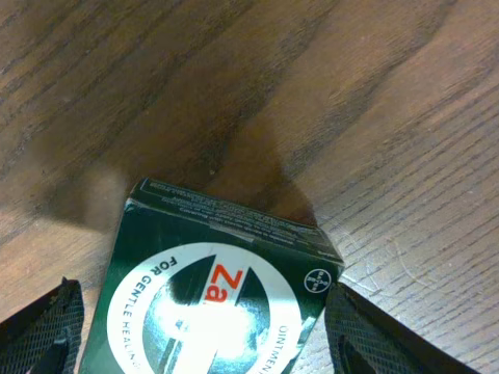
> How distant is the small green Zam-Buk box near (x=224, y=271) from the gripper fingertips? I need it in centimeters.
1.3 cm.
